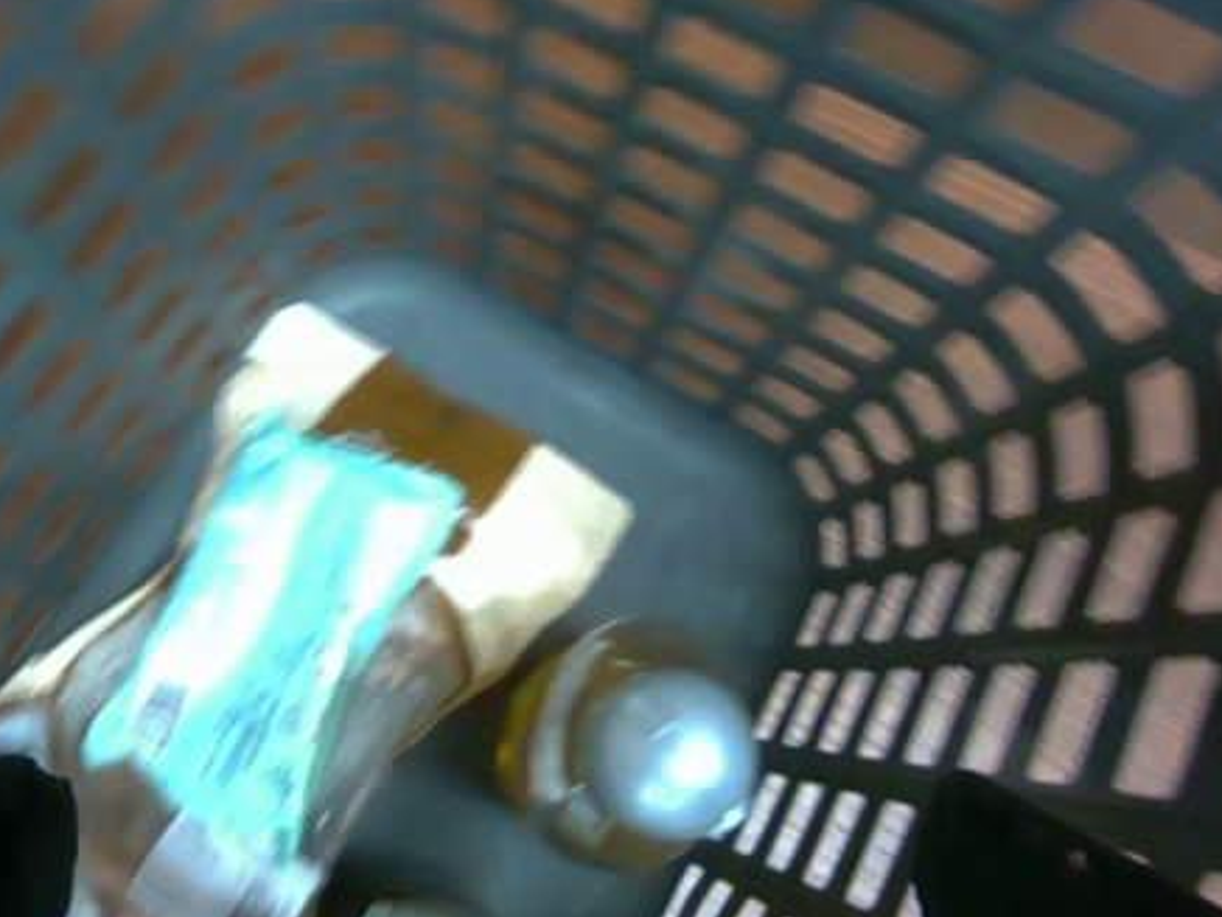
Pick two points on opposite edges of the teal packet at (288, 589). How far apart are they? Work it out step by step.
True span ≈ 12.4 cm
Opposite edges: (186, 808), (355, 448)
Apparent span = √((355 - 186)² + (808 - 448)²) = 398 px
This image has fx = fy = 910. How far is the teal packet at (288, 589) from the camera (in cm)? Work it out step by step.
Depth = focal length × true span / apparent span = 910 × 12.4 / 398 = 28.4 cm
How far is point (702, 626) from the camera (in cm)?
34.0
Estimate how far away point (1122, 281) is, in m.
0.195
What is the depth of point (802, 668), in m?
0.308
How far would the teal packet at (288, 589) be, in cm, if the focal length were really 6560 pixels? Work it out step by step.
Depth = focal length × true span / apparent span = 6560 × 12.4 / 398 = 204.4 cm
